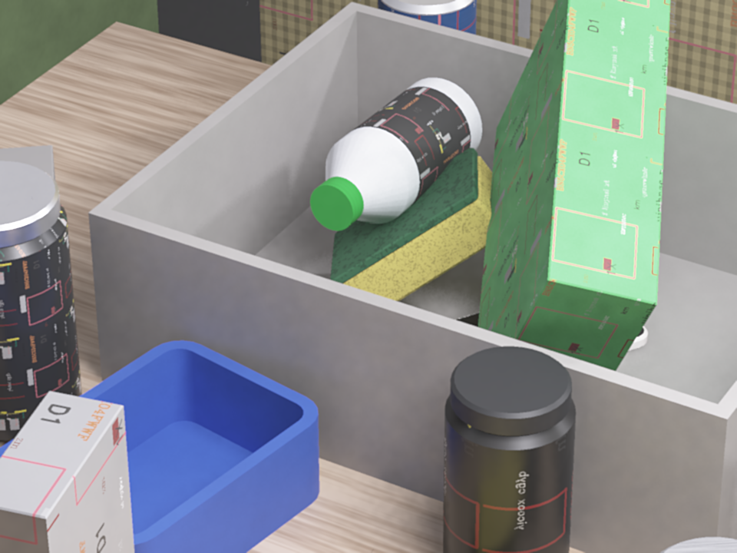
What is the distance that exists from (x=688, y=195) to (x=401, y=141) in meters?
0.195

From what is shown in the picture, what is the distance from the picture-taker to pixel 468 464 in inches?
51.88

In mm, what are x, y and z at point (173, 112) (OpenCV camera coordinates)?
(-138, -116, 1807)

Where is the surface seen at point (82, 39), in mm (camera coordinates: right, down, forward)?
(-369, -306, 3287)

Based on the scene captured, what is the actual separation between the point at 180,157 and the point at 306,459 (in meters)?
0.220

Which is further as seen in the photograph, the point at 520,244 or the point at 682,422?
the point at 520,244

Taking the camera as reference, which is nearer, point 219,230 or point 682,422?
point 682,422

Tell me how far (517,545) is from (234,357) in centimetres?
22.5

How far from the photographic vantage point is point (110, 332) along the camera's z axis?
1.514m

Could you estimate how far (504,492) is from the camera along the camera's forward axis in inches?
51.88

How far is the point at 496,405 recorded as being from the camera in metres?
1.300

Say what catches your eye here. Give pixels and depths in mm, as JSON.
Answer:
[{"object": "box", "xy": [580, 183], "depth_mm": 1372}, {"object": "sponge", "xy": [419, 234], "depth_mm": 1540}]

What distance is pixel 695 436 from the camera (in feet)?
4.332

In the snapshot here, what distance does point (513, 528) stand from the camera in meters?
1.331

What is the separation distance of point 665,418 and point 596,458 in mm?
55

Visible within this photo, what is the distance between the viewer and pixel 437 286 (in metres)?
1.616

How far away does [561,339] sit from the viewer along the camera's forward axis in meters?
1.376

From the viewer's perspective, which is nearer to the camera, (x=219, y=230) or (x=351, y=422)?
(x=351, y=422)
